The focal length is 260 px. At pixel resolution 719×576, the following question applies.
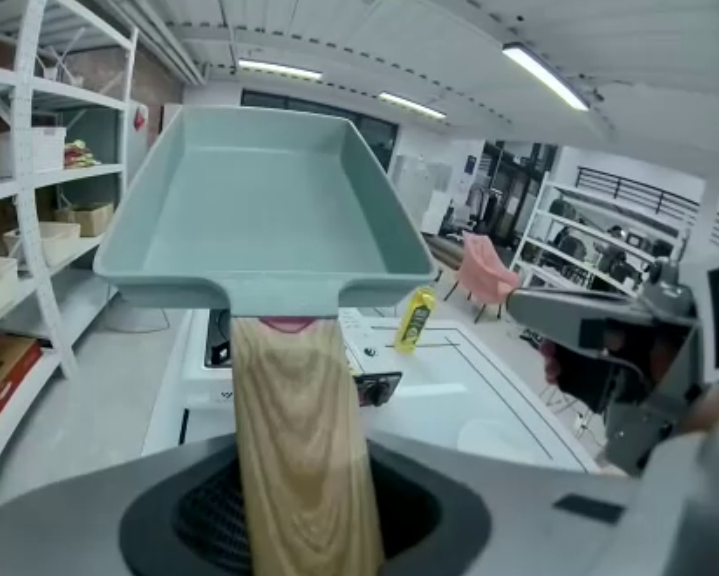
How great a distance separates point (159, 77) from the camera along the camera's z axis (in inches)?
101.55

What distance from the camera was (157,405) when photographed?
0.955 ft

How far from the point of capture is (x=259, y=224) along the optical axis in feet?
0.466

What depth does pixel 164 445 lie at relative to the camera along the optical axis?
24.6 cm

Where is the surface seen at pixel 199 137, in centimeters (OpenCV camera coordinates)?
(-11.4, -11.7, 16.0)

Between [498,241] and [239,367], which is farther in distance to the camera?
[498,241]

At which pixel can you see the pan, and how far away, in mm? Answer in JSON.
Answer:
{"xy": [253, 210], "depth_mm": 146}

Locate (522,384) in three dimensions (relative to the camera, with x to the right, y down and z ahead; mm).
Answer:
(422, 236, 627)

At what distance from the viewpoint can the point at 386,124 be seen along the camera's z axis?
5.524 metres

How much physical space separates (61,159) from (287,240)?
5.224ft

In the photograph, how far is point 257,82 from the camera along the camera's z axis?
4205mm

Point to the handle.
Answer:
[301, 500]

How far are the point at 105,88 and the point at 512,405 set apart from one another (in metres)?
2.629

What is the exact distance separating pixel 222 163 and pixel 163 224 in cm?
7.1

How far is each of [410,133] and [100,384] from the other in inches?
263.12

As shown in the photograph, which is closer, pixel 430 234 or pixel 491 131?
pixel 491 131

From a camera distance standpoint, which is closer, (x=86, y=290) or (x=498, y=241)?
(x=86, y=290)

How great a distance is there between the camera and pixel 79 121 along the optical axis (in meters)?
1.028

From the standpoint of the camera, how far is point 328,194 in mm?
169
